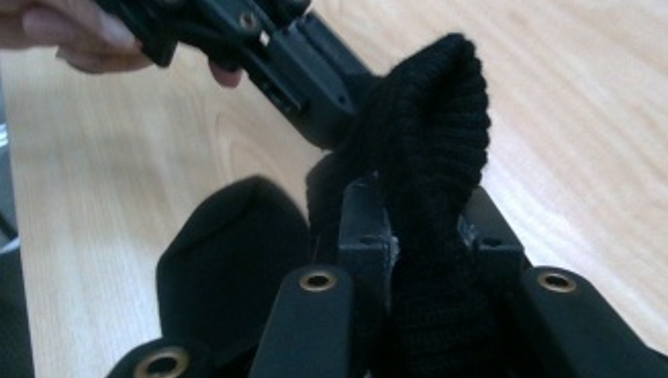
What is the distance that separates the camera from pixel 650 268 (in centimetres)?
20.1

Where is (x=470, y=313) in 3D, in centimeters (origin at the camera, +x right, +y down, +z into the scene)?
(2.3, 2.1, 7.3)

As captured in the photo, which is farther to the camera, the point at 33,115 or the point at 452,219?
the point at 33,115

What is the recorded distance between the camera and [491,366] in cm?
7.1

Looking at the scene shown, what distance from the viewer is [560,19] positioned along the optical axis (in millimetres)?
314

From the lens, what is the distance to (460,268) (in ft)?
0.25

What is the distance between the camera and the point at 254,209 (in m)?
0.23

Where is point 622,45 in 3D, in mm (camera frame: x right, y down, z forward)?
(199, -99, 292)

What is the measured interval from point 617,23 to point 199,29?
1.007ft

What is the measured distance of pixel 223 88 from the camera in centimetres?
30.6

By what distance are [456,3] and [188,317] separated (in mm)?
289

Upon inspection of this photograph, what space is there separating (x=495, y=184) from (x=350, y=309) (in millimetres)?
195

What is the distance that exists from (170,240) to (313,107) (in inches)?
5.42

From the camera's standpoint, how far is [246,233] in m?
0.23

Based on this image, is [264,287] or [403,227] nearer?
[403,227]

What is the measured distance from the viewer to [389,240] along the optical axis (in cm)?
8.0

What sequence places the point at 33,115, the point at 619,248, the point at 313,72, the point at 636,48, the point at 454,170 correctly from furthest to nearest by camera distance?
the point at 33,115 → the point at 636,48 → the point at 619,248 → the point at 313,72 → the point at 454,170
